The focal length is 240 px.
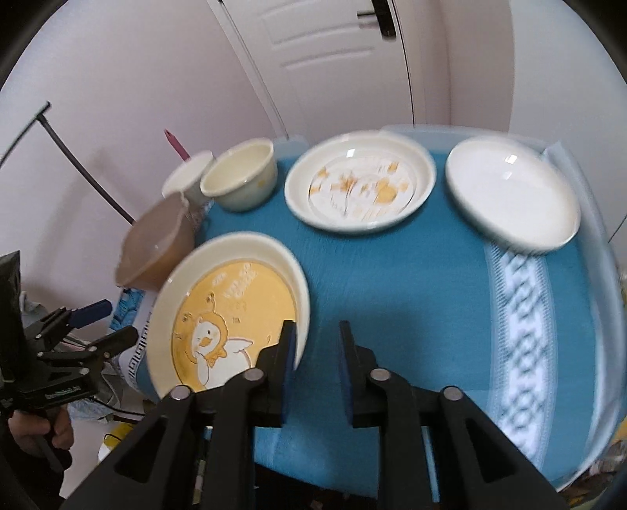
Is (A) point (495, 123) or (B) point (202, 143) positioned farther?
(B) point (202, 143)

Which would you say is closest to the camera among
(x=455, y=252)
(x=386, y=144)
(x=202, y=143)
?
(x=455, y=252)

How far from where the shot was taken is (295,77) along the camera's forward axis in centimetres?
101.2

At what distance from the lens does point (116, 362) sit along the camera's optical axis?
0.864ft

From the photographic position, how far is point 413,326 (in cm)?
19.1

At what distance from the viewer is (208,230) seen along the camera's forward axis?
35.1cm

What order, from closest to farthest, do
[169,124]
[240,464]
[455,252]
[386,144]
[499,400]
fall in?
[240,464] < [499,400] < [455,252] < [386,144] < [169,124]

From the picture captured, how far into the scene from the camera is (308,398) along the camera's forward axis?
18.3 cm

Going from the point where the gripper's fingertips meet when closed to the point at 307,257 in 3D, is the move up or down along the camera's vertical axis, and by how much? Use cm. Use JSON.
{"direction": "up", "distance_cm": 4.5}

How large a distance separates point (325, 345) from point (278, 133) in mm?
1516

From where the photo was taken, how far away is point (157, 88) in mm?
583

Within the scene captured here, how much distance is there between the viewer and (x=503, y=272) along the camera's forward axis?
7.30 inches

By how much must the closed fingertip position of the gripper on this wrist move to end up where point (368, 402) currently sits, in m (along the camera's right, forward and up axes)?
(0.017, -0.061, -0.008)

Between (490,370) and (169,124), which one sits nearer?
(490,370)

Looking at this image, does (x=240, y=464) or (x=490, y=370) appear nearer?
(x=240, y=464)

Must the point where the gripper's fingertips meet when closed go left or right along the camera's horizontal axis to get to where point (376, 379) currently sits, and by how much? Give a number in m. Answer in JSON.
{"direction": "right", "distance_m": 0.020}

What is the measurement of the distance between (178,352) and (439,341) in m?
0.274

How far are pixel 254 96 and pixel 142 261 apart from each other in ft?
4.142

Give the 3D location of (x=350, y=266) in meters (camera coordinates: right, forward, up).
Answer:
(0.037, 0.243, -0.001)

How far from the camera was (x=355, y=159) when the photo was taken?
32.2 cm

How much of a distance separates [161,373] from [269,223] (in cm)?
23.3

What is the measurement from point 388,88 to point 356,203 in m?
1.117

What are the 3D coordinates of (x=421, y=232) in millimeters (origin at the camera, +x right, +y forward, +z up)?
(116, 240, 36)

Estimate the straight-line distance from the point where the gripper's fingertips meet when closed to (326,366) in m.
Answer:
0.084

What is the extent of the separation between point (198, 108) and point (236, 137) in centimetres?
29.5

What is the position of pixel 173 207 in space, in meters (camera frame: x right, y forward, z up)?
(-0.236, 0.349, 0.098)

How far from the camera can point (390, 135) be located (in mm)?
294
